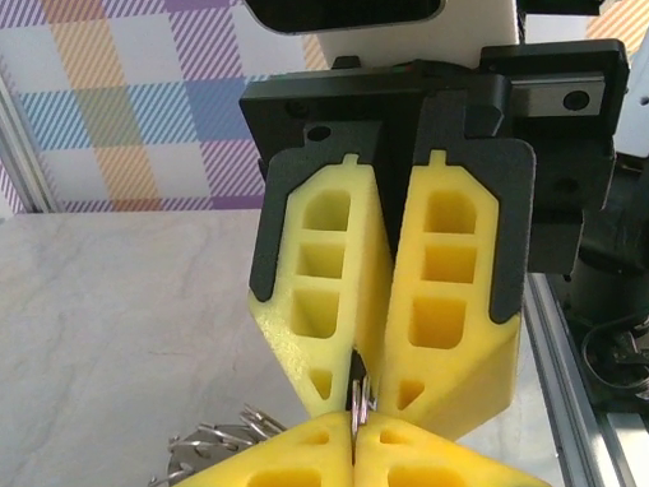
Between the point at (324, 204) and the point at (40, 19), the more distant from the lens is the point at (40, 19).
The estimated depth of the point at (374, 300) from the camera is 12 cm.
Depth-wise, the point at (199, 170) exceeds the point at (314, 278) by 67 cm.
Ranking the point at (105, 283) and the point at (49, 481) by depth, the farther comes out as the point at (105, 283).
